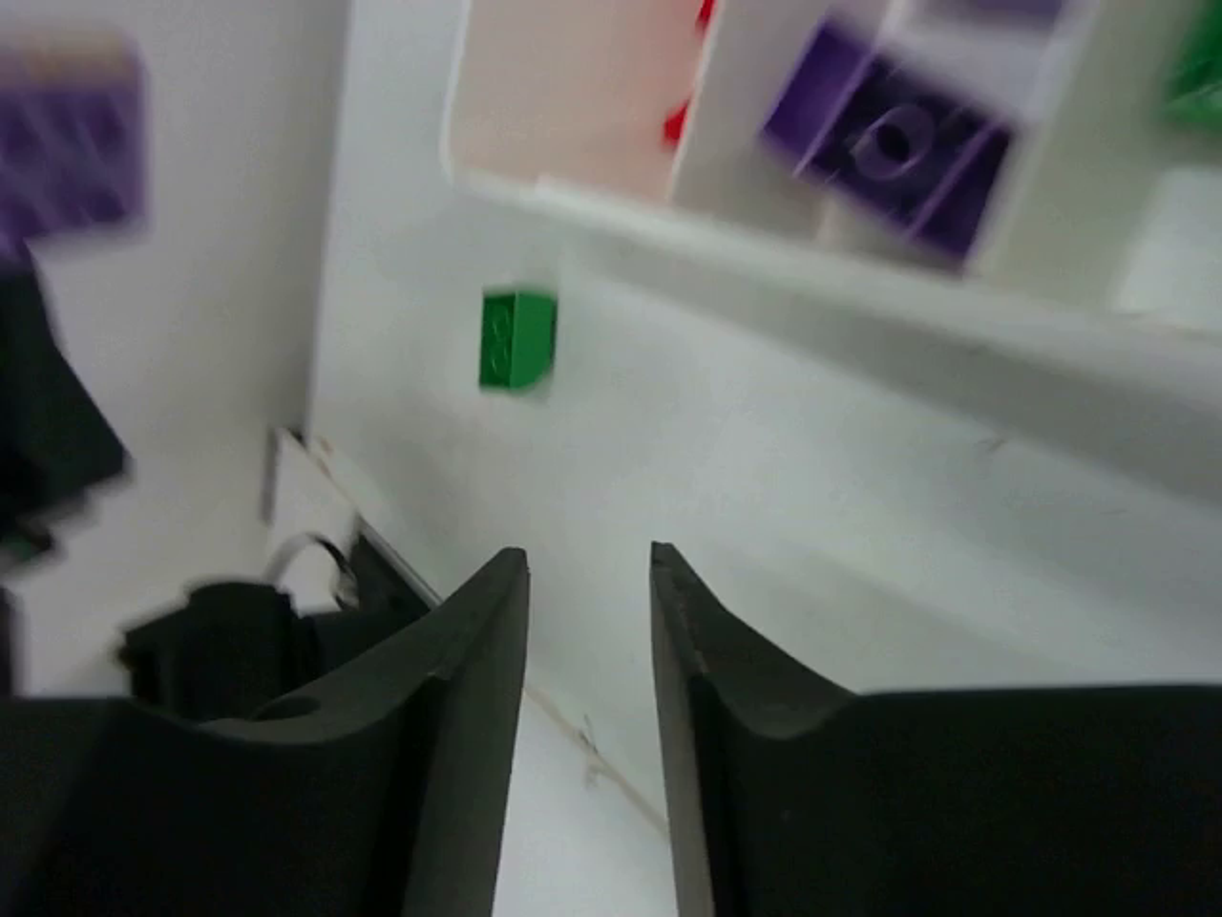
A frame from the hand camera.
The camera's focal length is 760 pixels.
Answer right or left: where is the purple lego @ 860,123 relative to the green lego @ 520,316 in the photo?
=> right
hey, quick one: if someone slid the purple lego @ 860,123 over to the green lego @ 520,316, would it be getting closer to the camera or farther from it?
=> farther
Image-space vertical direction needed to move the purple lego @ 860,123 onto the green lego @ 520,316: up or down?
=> down
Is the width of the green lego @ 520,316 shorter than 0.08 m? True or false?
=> true
